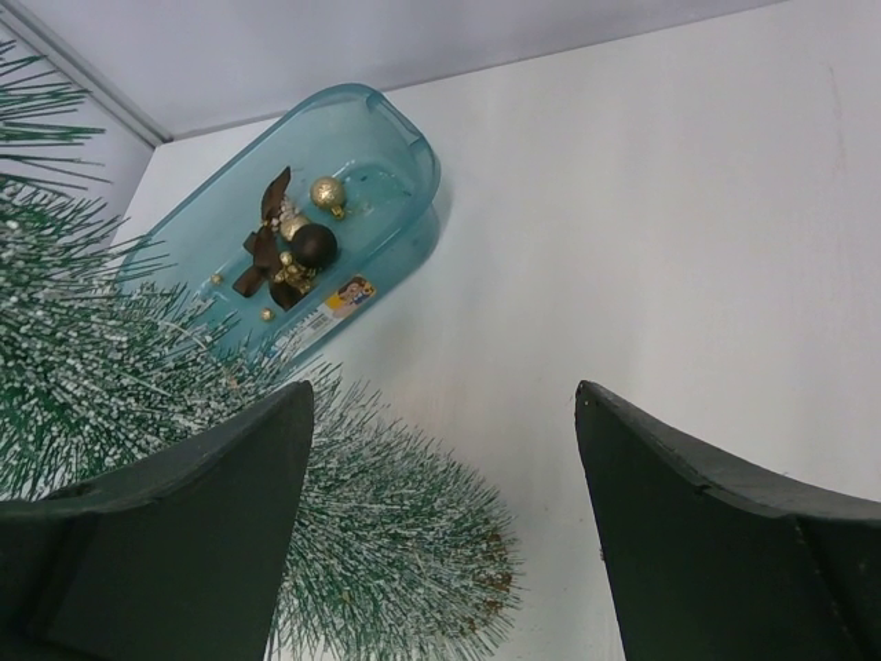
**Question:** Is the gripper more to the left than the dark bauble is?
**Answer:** No.

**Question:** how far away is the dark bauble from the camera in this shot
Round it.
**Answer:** Around 21 inches.

